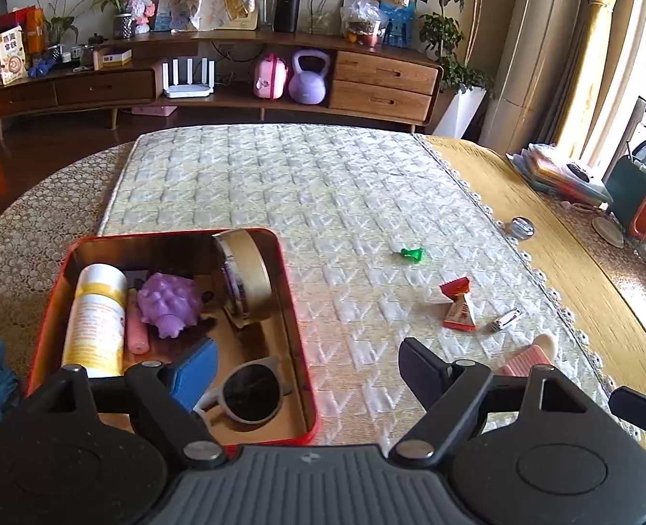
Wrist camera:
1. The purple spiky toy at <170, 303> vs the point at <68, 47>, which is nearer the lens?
the purple spiky toy at <170, 303>
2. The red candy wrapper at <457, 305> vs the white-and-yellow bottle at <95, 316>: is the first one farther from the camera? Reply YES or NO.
YES
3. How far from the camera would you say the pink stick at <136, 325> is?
25.5 centimetres
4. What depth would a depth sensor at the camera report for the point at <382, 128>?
173.6 centimetres
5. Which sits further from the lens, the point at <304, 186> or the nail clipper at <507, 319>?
the point at <304, 186>
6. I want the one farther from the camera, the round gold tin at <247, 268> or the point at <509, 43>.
the point at <509, 43>
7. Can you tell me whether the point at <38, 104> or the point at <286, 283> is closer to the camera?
the point at <286, 283>
